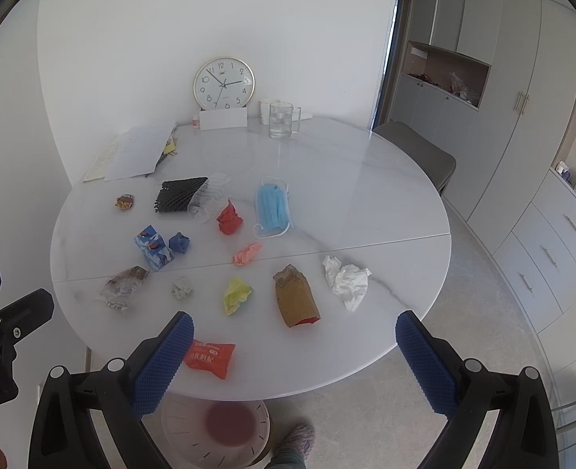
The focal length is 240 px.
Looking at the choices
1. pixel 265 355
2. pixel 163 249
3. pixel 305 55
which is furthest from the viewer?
pixel 305 55

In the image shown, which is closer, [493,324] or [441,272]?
[441,272]

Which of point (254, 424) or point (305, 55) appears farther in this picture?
point (305, 55)

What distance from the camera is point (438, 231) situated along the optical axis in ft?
1.809

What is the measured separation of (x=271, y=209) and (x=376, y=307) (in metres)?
0.289

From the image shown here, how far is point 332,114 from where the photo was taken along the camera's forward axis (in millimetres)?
1077

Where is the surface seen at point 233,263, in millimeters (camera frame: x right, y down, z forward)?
(-102, 54, 444)

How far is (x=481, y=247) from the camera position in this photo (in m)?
1.603

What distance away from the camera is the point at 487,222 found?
1.531 meters

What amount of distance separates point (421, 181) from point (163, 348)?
84.5 cm

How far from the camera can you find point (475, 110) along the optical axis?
140.7cm

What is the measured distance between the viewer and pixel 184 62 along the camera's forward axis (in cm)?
75.3

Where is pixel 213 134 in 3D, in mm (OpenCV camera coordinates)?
(-289, -389, 862)

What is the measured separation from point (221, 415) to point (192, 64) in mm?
1284

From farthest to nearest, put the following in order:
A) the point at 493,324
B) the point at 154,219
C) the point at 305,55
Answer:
the point at 493,324 > the point at 305,55 > the point at 154,219

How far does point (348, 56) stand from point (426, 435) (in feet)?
5.895

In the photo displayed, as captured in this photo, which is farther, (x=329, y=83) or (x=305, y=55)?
(x=329, y=83)

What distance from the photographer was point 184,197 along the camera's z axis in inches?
20.77

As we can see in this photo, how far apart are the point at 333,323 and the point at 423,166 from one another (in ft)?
2.381

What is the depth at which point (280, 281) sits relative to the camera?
0.394 metres

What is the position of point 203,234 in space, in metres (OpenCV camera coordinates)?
(-0.178, -0.001, 0.491)

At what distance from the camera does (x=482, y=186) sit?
1533 mm

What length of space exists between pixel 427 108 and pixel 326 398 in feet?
8.656
